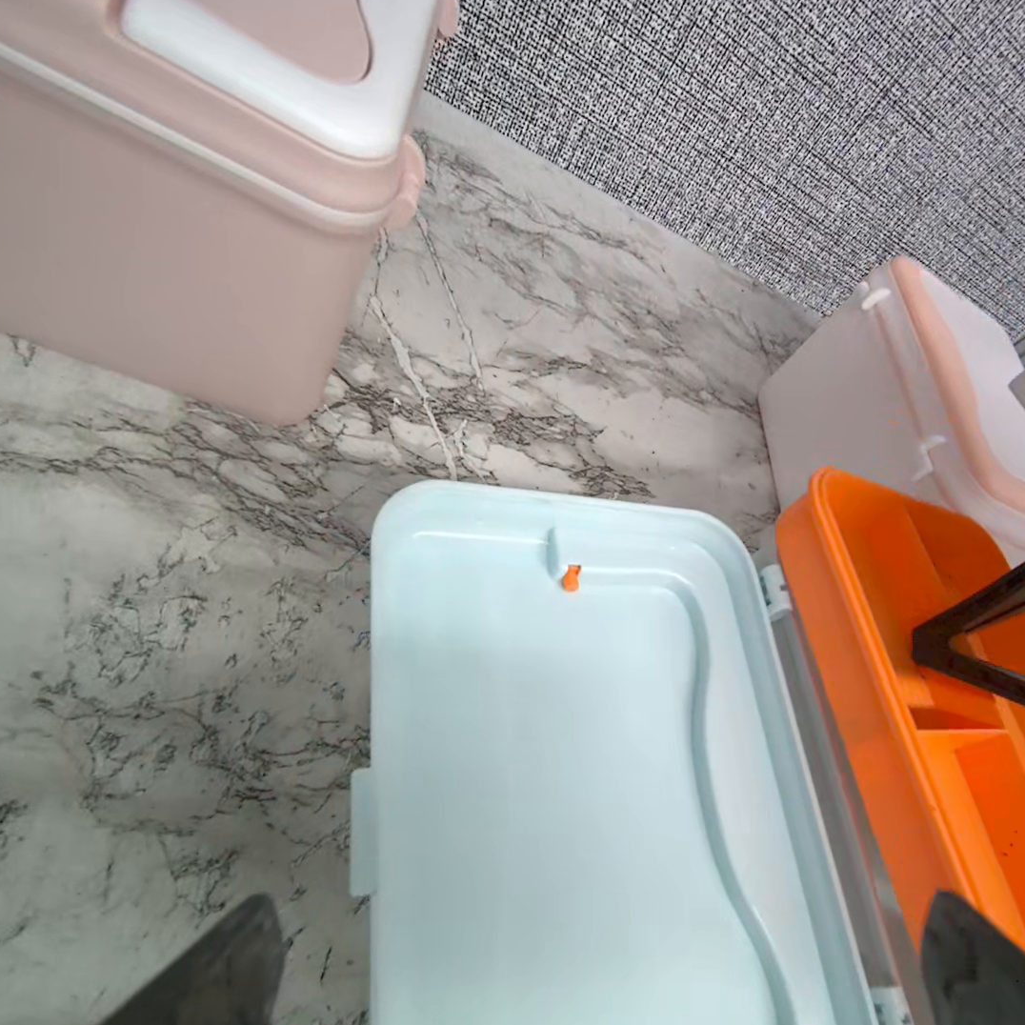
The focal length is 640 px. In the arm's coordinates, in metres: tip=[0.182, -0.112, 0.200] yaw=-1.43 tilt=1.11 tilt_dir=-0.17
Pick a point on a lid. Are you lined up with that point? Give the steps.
Lid: at (614, 962)
Where the gripper would land, going straight down: (380, 949)
Offset right in the picture ≈ 0.070 m
Offset up in the picture ≈ -0.002 m
Picture right, in the arm's axes = (cos(yaw), sin(yaw)) = (cos(-1.43), sin(-1.43)) = (0.140, -0.990)
Picture up, in the arm's axes = (-sin(yaw), cos(yaw)) = (0.990, 0.140)
Move = offset right × picture right + offset up × picture up = 0.070 × (0.140, -0.990) + (-0.002) × (0.990, 0.140) = (0.008, -0.070) m
Goal = tip + move = (0.182, -0.112) + (0.008, -0.070) = (0.190, -0.182) m
Length of the move = √(0.008² + (-0.070)²) = 0.070 m
Lined up (within 0.02 m)? 0.070 ≥ 0.02, so no
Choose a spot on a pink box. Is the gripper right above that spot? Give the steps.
Pink box: at (158, 160)
Where the gripper would land, going straight down: (380, 949)
Offset right in the picture ≈ -0.117 m
Offset up in the picture ≈ 0.210 m
Picture right, in the arm's axes = (cos(yaw), sin(yaw)) = (cos(-1.43), sin(-1.43)) = (0.140, -0.990)
Picture up, in the arm's axes = (-sin(yaw), cos(yaw)) = (0.990, 0.140)
Move = offset right × picture right + offset up × picture up = -0.117 × (0.140, -0.990) + 0.210 × (0.990, 0.140) = (0.192, 0.145) m
Goal = tip + move = (0.182, -0.112) + (0.192, 0.145) = (0.374, 0.033) m
Length of the move = √(0.192² + 0.145²) = 0.241 m
Lined up (within 0.02 m)? 0.241 ≥ 0.02, so no
